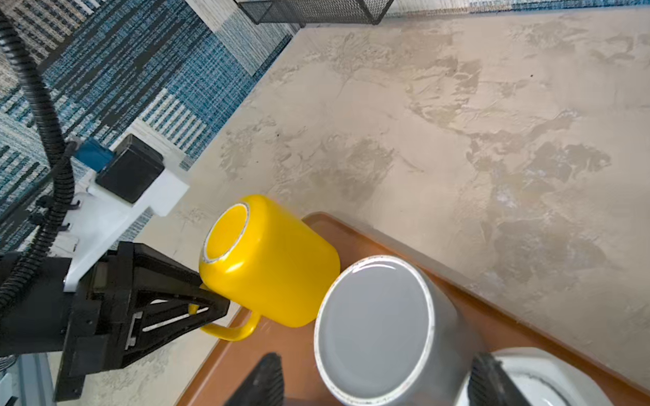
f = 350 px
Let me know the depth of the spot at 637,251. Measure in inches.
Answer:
8.8 in.
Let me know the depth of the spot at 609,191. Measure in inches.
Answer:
9.9 in.
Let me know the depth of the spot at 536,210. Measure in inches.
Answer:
11.1 in.
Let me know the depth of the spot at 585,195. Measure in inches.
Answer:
10.3 in.
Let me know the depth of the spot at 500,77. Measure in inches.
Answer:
14.6 in.
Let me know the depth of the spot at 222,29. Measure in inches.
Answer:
28.7 in.
